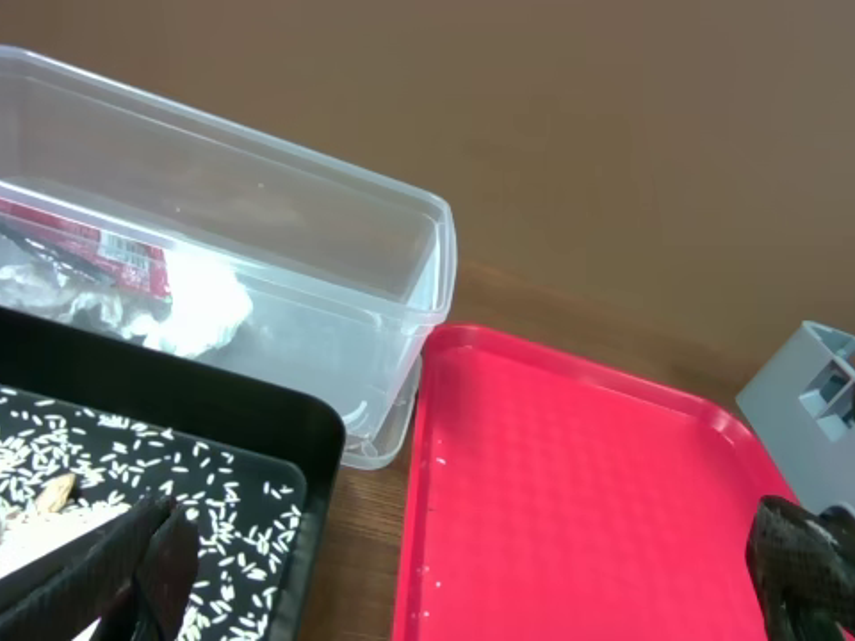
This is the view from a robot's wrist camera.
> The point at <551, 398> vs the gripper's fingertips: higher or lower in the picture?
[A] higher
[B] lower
A
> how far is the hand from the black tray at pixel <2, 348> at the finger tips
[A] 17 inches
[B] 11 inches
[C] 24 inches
B
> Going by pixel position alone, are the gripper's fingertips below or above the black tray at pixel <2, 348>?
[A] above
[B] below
B
